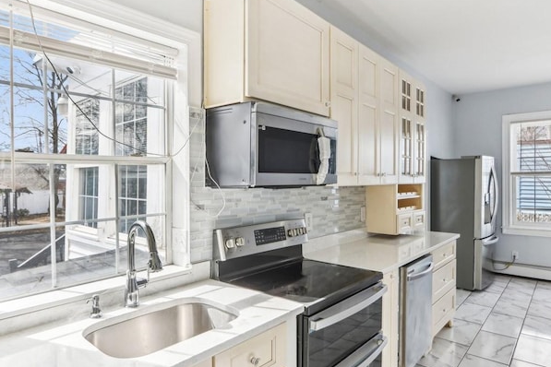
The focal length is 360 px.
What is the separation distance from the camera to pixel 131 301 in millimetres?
1418

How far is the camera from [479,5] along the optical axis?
2.58 m

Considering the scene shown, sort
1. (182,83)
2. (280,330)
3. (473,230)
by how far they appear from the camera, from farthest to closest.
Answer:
(473,230) > (182,83) > (280,330)

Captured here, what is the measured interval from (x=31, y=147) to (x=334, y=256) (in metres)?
1.76

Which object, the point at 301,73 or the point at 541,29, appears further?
the point at 541,29

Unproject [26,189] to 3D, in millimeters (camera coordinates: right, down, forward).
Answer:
(-952, 23, 1381)

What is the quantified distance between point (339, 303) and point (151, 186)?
107cm

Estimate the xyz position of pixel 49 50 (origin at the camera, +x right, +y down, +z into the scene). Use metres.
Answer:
(-0.83, -0.49, 1.33)

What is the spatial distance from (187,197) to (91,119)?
21.2 inches

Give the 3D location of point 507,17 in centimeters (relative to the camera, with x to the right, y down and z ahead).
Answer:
(181, -130, 276)

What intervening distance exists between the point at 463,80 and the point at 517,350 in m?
3.22

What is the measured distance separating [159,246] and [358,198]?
5.97 feet

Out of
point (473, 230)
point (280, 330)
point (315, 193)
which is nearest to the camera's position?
point (280, 330)

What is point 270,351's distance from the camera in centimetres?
134

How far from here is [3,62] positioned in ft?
4.31

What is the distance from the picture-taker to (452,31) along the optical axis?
305 cm

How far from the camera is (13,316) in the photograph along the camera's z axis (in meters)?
1.22

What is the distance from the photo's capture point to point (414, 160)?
3.16m

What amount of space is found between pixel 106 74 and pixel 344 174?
4.65ft

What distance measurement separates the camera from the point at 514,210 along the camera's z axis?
501 centimetres

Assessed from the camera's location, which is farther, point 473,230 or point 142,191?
point 473,230

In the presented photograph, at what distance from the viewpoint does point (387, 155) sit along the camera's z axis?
2701 mm

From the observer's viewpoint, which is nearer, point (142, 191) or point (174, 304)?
point (174, 304)
